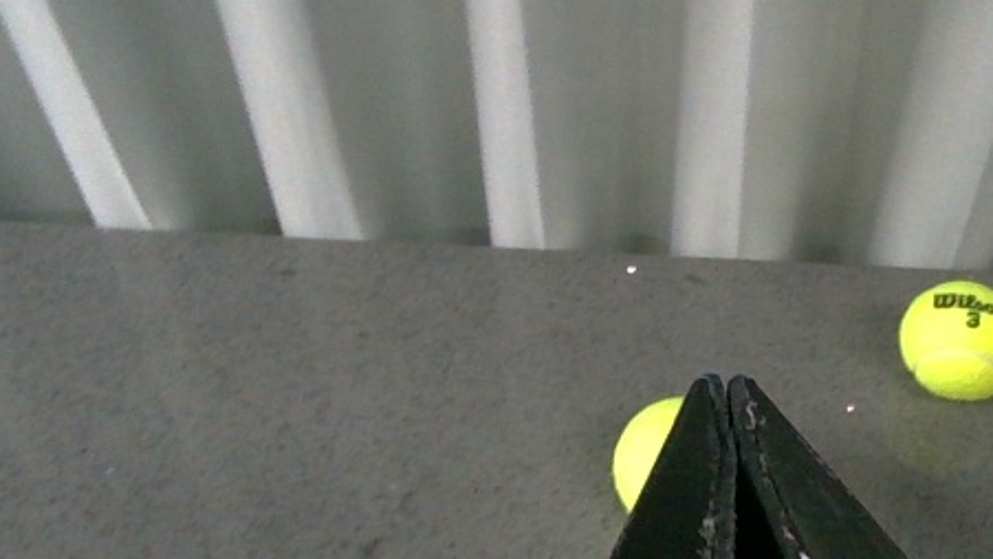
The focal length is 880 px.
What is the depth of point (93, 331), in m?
0.55
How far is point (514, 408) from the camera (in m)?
0.51
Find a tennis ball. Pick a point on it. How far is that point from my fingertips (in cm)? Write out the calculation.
Where the fingertips would meet: at (703, 411), depth ≈ 10.2 cm
Tennis ball: at (963, 333), depth ≈ 49.0 cm
Forward = object depth - fingertip depth = 49.0 - 10.2 = 38.8 cm
Right of the fingertips ≈ 17.9 cm
Down from the fingertips ≈ 3.9 cm
Total distance = √(forward² + right² + down²) = √(38.8² + 17.9² + 3.9²) = 42.9 cm
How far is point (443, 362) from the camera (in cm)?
53.7
